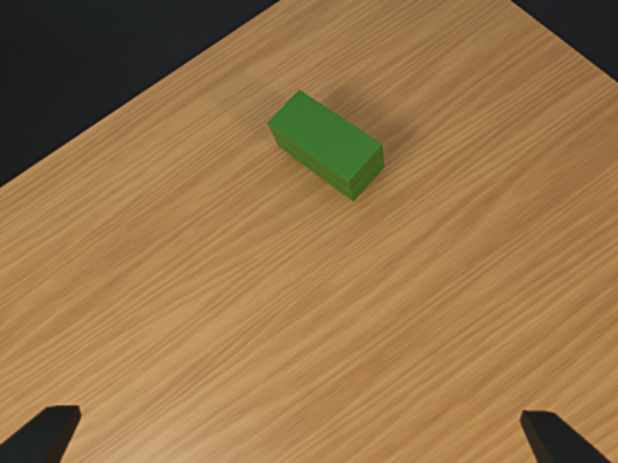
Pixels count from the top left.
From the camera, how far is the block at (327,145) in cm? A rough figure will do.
I'd say 33 cm.

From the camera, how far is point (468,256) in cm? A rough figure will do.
I'd say 32 cm.

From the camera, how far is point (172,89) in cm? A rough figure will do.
I'd say 42 cm.

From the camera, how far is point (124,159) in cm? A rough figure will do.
I'd say 40 cm.

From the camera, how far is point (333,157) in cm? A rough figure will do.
I'd say 32 cm.

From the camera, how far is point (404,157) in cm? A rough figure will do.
I'd say 35 cm.

